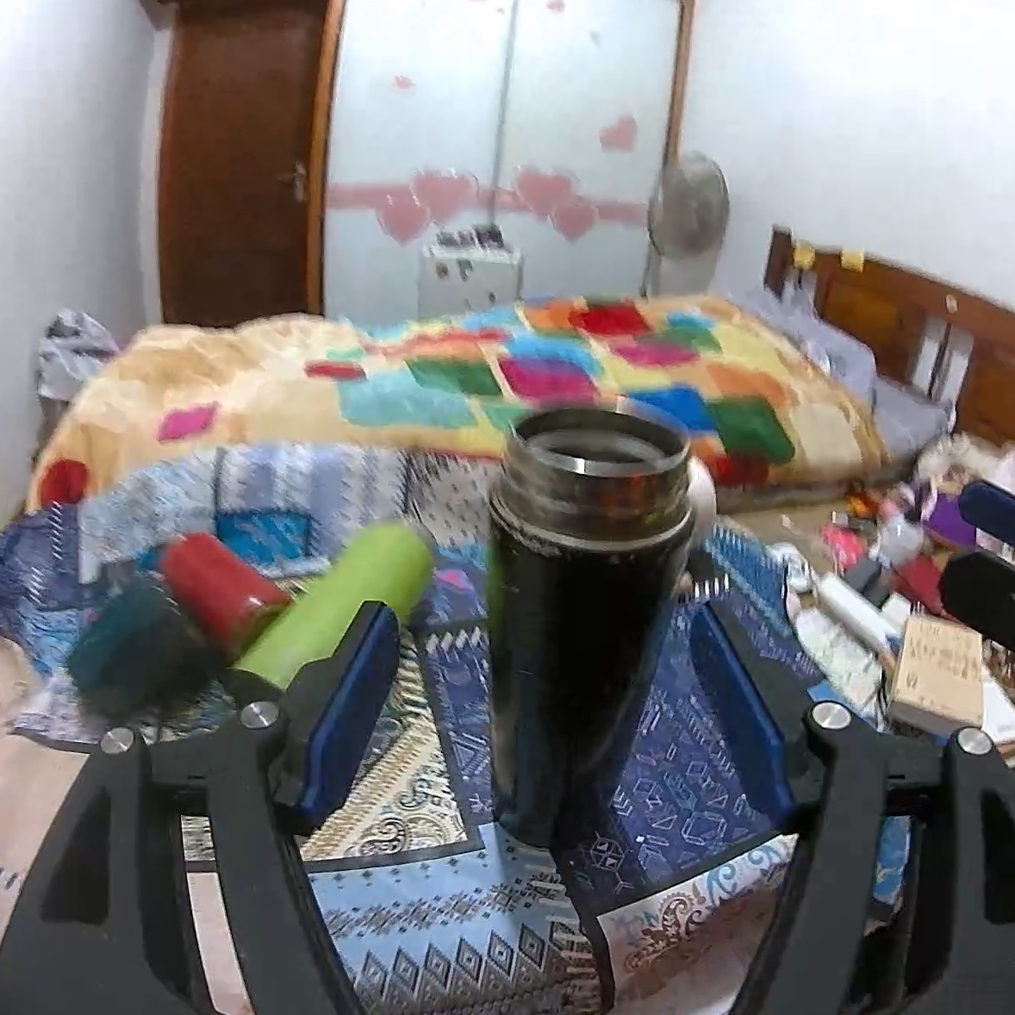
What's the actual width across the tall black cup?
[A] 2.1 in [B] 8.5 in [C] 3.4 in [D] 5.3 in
[A]
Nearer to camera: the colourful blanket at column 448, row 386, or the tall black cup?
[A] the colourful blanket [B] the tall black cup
[B]
